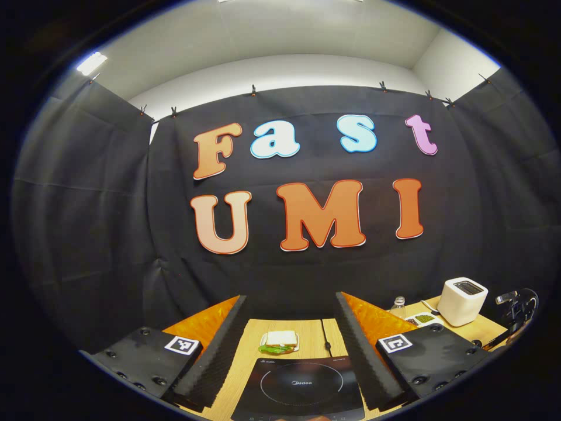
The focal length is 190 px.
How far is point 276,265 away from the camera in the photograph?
71.2cm

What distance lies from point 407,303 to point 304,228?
62.3 centimetres

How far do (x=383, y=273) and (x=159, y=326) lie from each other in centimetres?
101.2

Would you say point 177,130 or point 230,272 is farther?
point 177,130

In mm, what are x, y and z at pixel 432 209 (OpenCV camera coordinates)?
(655, -6, 599)

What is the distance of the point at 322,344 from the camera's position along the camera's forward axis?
464 mm

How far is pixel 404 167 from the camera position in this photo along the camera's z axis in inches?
25.16

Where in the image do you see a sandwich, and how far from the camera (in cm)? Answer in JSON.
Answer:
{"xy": [279, 340], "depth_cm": 46.8}

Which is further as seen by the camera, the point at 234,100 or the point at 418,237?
the point at 234,100

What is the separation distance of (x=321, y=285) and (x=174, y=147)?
1.08 metres

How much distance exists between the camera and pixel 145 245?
66.2 cm

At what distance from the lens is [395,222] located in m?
0.63

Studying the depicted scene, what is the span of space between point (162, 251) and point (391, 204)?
3.401ft

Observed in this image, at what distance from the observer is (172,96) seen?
4.920 feet

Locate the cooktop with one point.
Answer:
(301, 383)

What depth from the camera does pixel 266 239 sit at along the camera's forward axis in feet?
2.36

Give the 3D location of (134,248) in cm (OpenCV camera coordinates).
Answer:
(-64.1, 18.7, 59.9)

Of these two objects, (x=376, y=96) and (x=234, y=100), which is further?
(x=234, y=100)

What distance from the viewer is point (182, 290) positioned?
739 millimetres
